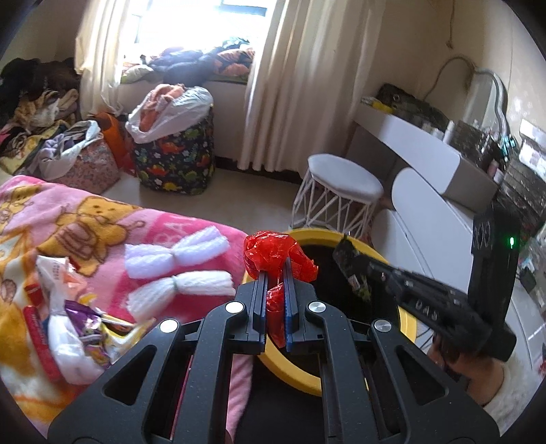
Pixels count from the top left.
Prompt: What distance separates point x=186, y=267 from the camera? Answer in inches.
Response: 10.6 inches

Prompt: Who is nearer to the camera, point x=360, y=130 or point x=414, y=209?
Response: point x=414, y=209

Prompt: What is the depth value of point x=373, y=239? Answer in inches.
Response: 33.2 inches

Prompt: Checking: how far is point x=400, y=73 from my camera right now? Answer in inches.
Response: 38.4 inches

